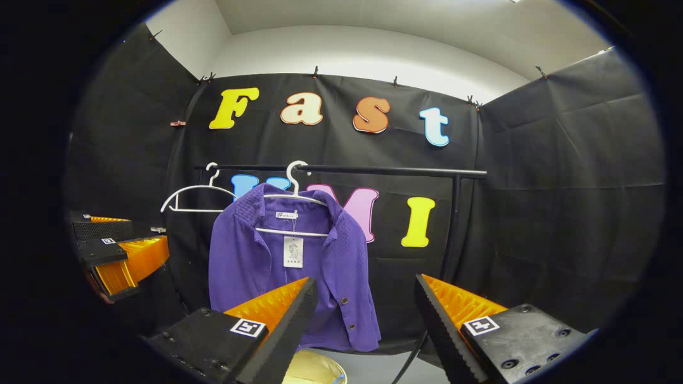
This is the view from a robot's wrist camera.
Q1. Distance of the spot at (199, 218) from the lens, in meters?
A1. Roughly 0.899 meters.

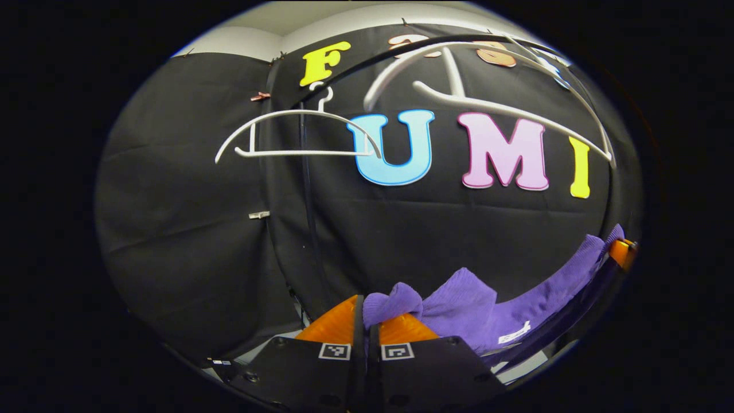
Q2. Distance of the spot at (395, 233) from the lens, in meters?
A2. Roughly 0.635 meters.

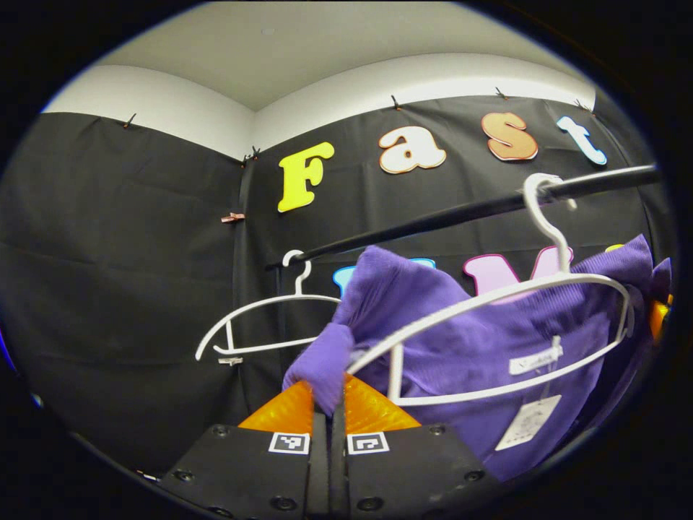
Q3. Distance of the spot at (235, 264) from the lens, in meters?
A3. Roughly 0.966 meters.

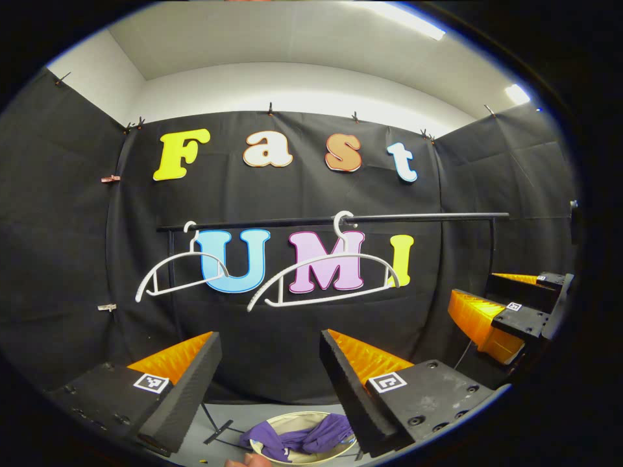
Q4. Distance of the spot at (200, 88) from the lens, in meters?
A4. Roughly 0.935 meters.

